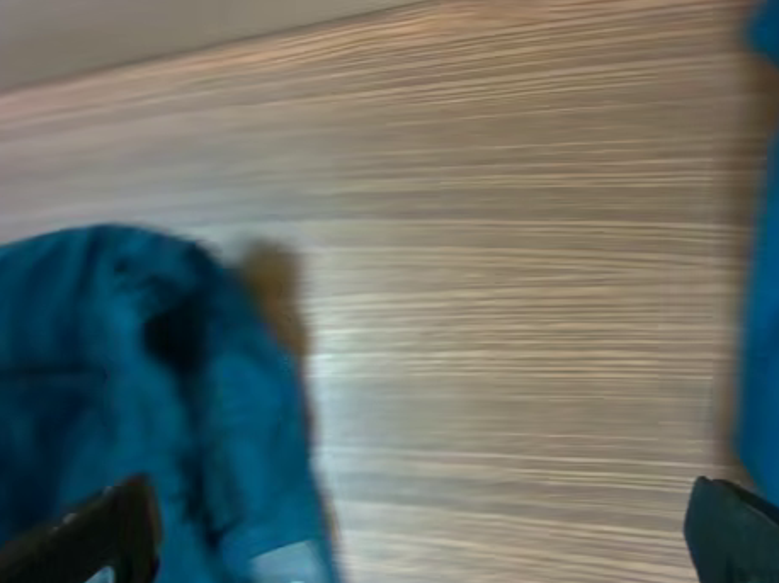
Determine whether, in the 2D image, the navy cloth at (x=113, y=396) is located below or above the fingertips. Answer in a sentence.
In the 2D image, the navy cloth at (x=113, y=396) is above the fingertips.
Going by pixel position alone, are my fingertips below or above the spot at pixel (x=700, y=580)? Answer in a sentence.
The fingertips appear above the spot at pixel (x=700, y=580) in the photo.
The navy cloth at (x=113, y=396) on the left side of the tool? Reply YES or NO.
YES
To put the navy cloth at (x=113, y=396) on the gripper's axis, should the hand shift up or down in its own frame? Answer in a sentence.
The gripper should go down.
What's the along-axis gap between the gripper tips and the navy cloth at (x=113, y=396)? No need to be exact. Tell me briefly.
Estimated 159 mm.
